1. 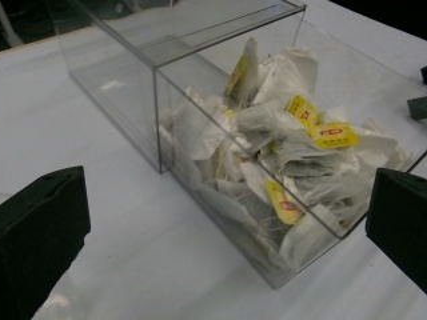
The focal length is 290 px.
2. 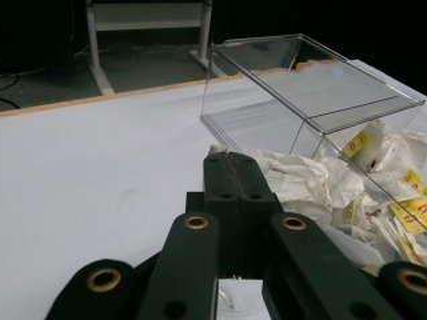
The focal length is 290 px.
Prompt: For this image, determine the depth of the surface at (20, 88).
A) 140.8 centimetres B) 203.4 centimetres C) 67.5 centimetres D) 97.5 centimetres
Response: A)

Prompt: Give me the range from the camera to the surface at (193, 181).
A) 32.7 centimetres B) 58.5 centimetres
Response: A)

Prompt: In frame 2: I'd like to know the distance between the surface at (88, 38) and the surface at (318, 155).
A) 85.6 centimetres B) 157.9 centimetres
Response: B)

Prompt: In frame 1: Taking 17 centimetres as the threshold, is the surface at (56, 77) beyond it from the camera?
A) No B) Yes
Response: B)

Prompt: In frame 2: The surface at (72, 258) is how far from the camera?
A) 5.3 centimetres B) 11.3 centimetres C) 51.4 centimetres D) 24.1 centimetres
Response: D)

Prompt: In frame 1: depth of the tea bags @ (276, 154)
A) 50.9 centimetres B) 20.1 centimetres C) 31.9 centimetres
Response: B)

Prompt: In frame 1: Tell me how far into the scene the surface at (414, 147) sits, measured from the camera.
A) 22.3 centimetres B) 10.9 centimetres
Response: A)

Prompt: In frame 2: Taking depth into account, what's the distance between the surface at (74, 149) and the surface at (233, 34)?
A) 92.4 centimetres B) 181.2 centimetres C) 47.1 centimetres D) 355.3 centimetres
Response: B)

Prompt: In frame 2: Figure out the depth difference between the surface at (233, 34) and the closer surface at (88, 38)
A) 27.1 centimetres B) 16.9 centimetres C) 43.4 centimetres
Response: C)

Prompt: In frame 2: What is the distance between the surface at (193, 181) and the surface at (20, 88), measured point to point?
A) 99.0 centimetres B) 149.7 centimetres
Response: B)

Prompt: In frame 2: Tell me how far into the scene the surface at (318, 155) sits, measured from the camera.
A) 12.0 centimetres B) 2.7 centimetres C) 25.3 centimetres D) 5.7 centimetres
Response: C)

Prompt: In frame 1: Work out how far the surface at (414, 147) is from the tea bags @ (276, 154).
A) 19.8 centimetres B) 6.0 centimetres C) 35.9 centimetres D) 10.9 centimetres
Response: D)

